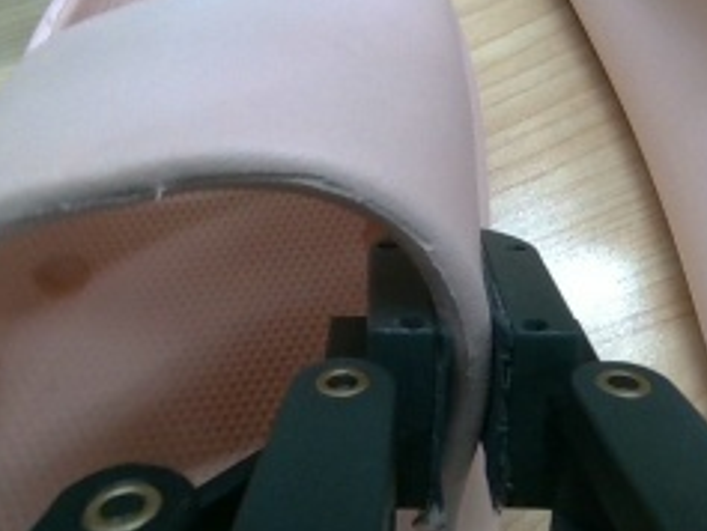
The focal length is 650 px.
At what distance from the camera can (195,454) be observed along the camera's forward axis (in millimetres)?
117

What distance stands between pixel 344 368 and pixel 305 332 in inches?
2.07

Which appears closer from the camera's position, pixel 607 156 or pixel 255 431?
pixel 255 431

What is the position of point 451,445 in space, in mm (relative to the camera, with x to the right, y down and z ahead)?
(14, 26, 90)

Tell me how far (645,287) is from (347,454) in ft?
0.357

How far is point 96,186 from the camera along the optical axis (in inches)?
2.72

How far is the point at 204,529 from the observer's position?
64mm

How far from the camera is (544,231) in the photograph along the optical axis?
0.155 meters

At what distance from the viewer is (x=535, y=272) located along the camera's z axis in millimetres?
98

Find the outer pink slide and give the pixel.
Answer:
(222,132)

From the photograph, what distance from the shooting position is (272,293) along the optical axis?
13.6 centimetres

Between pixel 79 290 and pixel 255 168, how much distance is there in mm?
81

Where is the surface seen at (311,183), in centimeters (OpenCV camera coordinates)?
(-0.4, -0.9, 7.2)

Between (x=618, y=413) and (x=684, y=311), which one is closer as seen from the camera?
(x=618, y=413)

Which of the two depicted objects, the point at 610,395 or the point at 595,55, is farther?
the point at 595,55

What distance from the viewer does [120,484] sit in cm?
6.4

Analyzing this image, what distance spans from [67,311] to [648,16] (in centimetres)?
14.5

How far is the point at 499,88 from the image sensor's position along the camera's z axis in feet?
0.582
